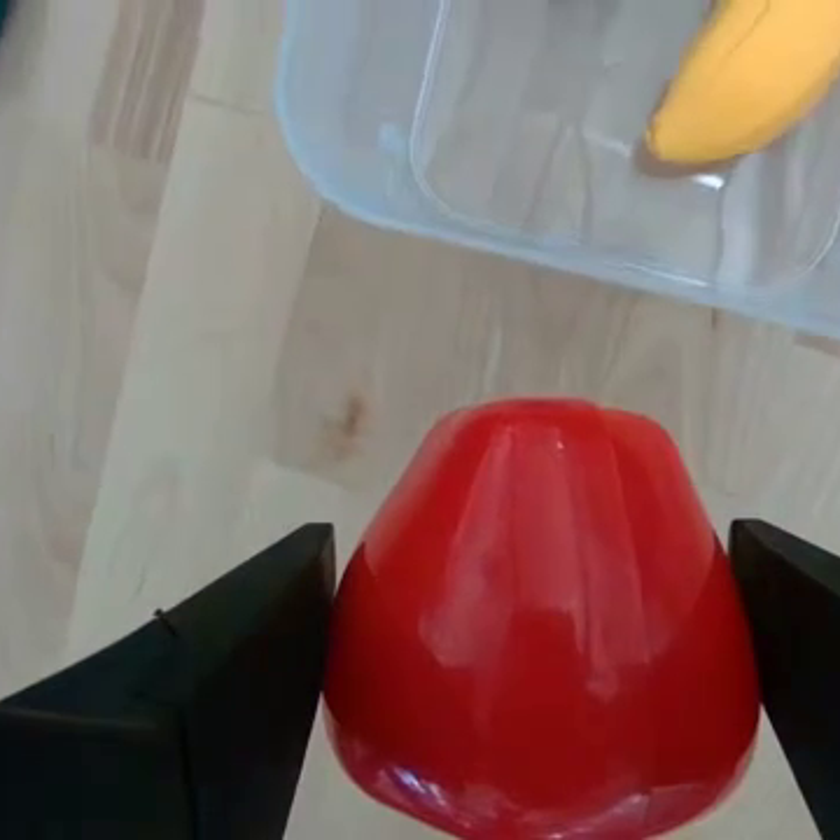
Which sideways nudge to the banana is the risky one with the red fruit seen at (540, 680) nearby, right or left from the camera's view?
A: right B: left
-> B
If you covered the half of the photo that doesn't show the banana, which half would stay visible, right or left?
A: right B: left
-> A
With equal real widths, which would appear narrower in the image: the red fruit seen at (540, 680) or the banana?
A: the red fruit B: the banana
-> B
If you pan a magnifier downward starting at the photo's top edge, which of the banana or the red fruit seen at (540, 680) does it pass over first?
A: the banana B: the red fruit
-> A
